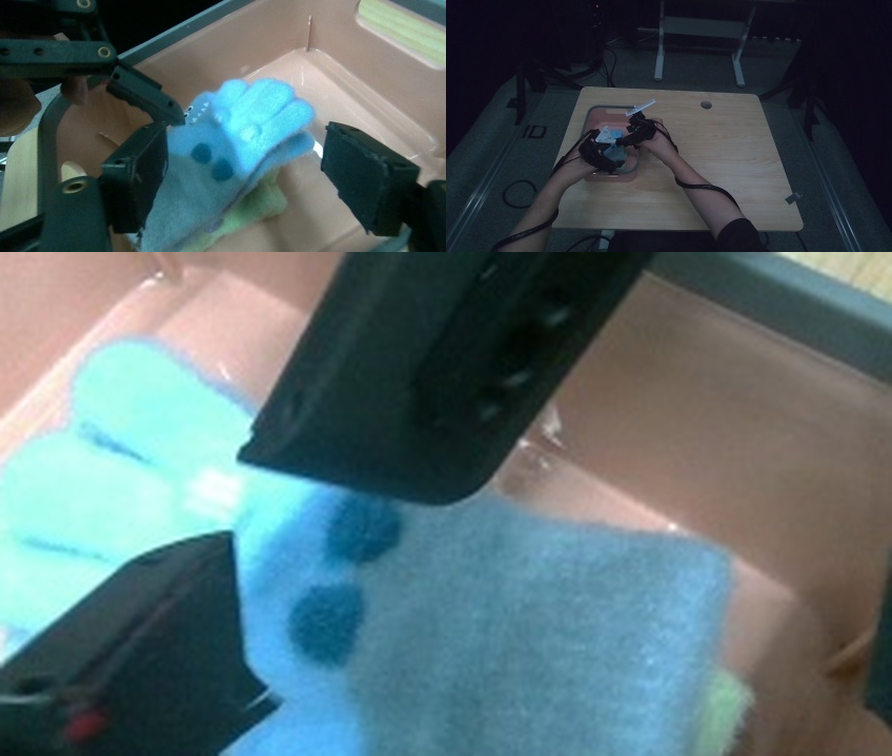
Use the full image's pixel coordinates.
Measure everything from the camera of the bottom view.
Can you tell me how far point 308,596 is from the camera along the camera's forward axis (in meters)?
0.13

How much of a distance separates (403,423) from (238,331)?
0.19 metres

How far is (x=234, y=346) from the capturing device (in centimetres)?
24.5

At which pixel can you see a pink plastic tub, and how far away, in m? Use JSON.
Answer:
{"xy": [830, 426], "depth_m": 0.131}

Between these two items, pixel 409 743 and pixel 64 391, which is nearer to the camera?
pixel 409 743

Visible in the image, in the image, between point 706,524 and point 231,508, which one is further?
point 706,524

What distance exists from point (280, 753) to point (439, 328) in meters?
0.08

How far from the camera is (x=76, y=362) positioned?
253 millimetres

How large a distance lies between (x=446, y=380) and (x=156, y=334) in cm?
20.8

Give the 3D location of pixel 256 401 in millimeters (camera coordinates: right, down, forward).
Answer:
(-57, -30, 235)

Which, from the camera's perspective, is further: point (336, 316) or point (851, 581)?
point (851, 581)

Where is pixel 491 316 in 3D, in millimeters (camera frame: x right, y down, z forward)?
(4, -16, 67)

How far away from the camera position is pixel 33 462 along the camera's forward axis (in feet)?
0.43

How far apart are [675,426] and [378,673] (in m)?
0.09

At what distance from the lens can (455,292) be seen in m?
0.07

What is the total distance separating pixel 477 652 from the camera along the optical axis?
11.7cm

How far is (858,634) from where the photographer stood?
0.17 metres

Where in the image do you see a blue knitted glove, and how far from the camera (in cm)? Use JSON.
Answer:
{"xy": [516, 694], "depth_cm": 11.1}

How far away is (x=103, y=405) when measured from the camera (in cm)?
13.8
